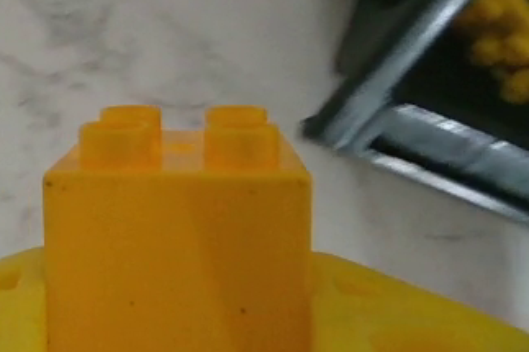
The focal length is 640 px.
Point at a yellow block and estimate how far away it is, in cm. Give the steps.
Location: (177, 231)
Endpoints: (48, 293), (305, 293)
Span in the image = 305 - 48 = 257 px
Actual span: about 3.1 cm
Distance from the camera = focal length * actual span / span in the image = 640 * 3.1 / 257 = 7.7 cm
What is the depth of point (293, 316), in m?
0.077
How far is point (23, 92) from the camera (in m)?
0.192
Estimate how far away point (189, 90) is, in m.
0.199
